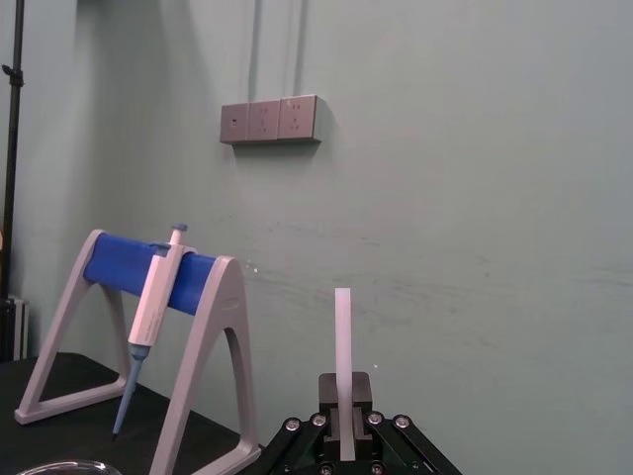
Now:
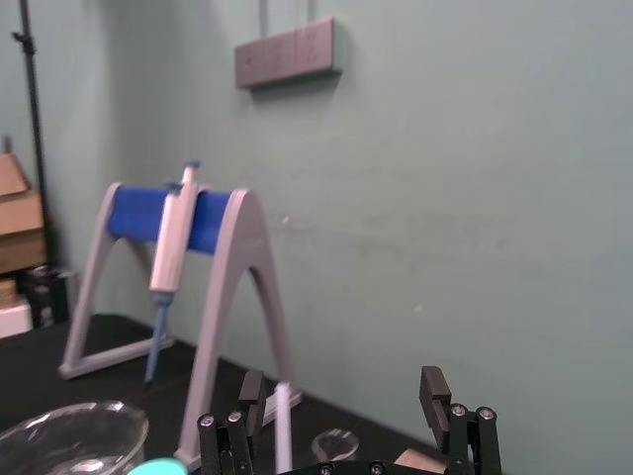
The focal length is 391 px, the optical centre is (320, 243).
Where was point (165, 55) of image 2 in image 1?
[153, 101]
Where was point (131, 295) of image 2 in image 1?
[86, 329]
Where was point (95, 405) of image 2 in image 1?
[77, 464]
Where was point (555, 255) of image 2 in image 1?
[499, 327]
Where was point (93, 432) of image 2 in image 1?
out of view
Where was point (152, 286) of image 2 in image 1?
[131, 340]
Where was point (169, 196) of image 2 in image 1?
[156, 256]
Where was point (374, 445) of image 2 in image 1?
out of view
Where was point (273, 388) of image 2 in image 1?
[235, 444]
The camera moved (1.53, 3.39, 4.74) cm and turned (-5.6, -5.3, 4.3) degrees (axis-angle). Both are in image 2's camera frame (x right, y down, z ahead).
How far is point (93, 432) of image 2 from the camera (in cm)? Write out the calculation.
In image 1: out of view, so can't triangulate
Estimated depth ≈ 27.6 cm
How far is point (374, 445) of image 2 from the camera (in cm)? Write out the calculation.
In image 1: out of view, so can't triangulate
Estimated depth ≈ 42.4 cm
